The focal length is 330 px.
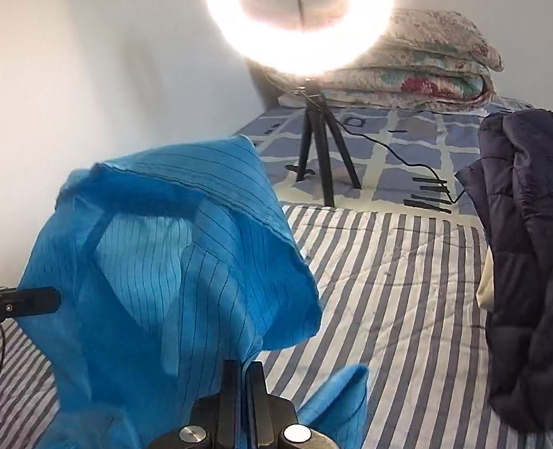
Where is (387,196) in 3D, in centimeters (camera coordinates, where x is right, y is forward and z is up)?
(18.3, 51.9, 5.1)

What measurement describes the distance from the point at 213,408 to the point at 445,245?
0.38 m

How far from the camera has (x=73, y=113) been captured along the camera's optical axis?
0.52 m

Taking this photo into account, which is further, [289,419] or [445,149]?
[445,149]

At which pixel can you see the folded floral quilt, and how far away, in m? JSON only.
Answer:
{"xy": [419, 67], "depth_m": 0.807}

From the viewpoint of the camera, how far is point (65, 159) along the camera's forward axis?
1.722ft

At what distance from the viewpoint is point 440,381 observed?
0.25 metres

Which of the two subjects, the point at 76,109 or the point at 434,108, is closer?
the point at 76,109

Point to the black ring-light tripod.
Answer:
[319,148]

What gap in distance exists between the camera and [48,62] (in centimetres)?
44.5

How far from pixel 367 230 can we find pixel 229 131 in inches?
25.99

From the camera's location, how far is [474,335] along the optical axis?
27.3 cm

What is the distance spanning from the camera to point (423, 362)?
267 millimetres

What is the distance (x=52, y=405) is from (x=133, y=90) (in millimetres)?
635

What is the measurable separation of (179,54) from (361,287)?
0.72 metres

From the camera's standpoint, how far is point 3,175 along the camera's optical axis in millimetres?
414

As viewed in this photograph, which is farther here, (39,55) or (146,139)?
(146,139)

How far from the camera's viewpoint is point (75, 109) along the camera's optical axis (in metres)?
0.52

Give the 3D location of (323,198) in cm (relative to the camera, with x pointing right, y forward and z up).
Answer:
(7.5, 51.8, 4.3)
